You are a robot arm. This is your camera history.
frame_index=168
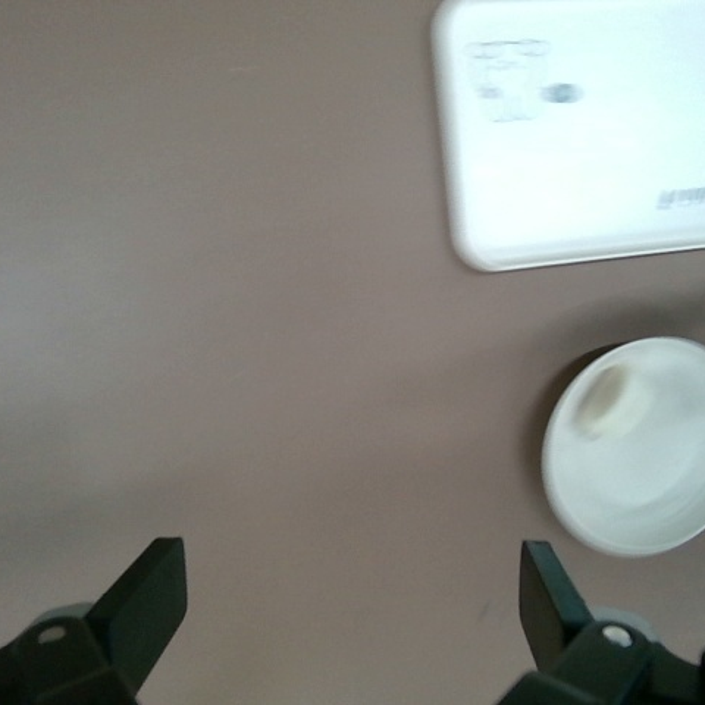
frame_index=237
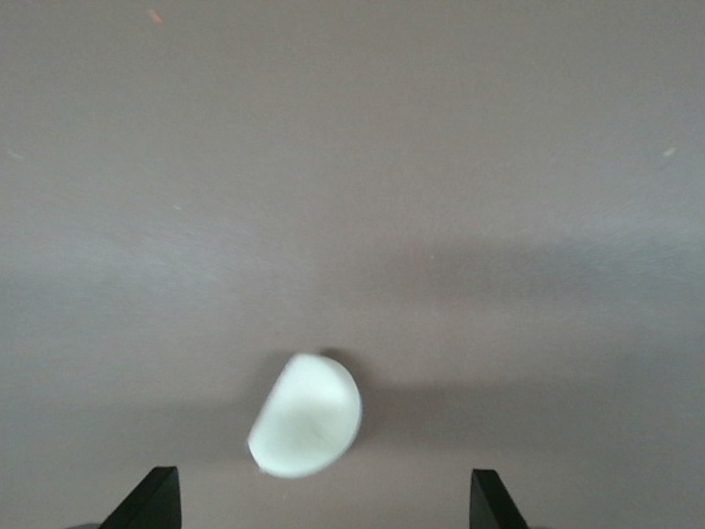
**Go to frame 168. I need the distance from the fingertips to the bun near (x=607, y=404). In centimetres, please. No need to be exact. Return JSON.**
{"value_cm": 41}

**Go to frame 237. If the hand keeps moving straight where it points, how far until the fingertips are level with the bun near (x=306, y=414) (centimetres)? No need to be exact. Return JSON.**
{"value_cm": 9}

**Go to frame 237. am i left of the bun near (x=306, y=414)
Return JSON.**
{"value": false}

